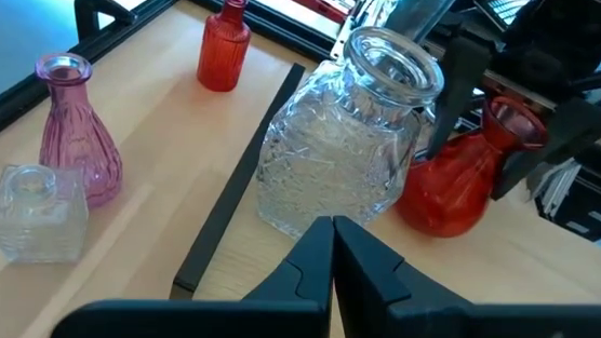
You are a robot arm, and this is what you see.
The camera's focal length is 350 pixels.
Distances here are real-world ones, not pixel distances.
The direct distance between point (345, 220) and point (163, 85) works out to 43.6 centimeters.
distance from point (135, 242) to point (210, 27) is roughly 27.7 centimeters
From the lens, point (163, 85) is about 46.8 centimeters away.
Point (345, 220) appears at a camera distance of 10.0 centimeters.
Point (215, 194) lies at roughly 39.6 centimeters from the camera.
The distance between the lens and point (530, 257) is 29.6 centimeters.
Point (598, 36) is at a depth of 21.4 centimeters.
